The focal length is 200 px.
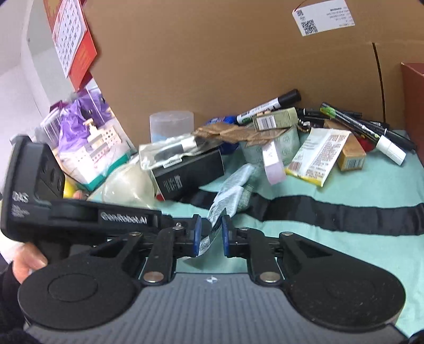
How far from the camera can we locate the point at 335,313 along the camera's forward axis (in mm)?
36

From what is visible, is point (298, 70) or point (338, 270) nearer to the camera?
point (338, 270)

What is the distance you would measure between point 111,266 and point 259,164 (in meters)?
0.23

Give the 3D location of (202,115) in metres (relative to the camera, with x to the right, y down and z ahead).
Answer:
(-0.021, -0.122, 0.378)

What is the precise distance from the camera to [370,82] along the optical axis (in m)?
0.18

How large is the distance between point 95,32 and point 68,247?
51.8 centimetres

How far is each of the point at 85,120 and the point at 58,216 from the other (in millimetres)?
744

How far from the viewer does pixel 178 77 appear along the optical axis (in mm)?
343

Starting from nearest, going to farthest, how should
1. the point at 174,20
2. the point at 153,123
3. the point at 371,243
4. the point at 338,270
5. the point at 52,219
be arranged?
the point at 338,270
the point at 52,219
the point at 371,243
the point at 174,20
the point at 153,123

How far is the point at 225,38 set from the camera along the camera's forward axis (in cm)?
24.8

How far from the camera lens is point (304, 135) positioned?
0.875ft

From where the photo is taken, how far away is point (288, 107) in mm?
273

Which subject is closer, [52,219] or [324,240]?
[52,219]

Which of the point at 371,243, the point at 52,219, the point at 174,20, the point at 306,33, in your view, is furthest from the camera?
the point at 174,20

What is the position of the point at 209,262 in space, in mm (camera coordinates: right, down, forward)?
(-4, 80, 173)

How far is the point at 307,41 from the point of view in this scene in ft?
0.64

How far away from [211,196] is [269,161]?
9.7cm

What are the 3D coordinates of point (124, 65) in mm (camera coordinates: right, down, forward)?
(-212, -266, 383)

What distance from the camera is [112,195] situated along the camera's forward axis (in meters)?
0.26

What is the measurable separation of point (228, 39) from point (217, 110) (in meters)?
0.14

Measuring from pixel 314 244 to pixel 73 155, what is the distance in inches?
27.93

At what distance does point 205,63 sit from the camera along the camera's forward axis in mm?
297

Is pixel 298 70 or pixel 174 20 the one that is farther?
pixel 174 20
